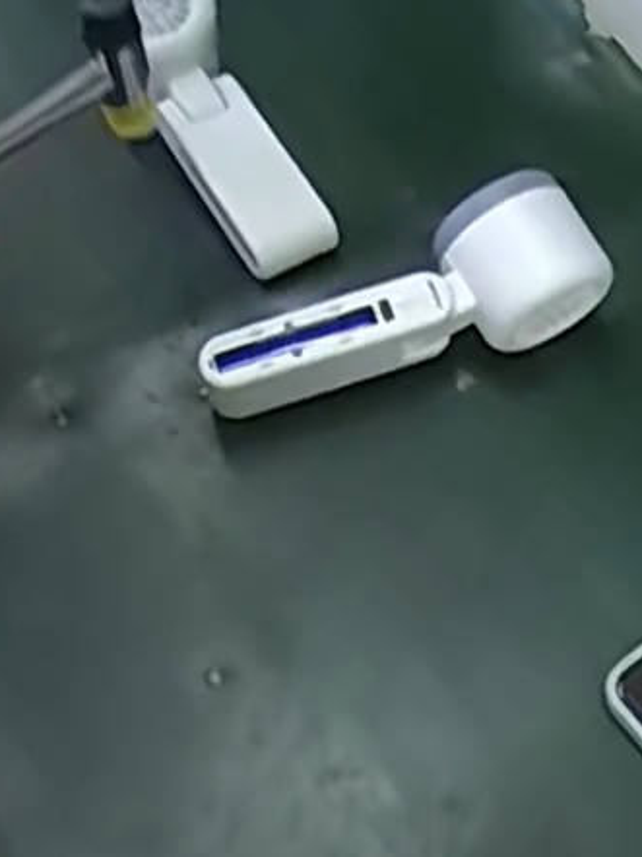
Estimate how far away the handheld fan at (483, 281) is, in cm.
50.4
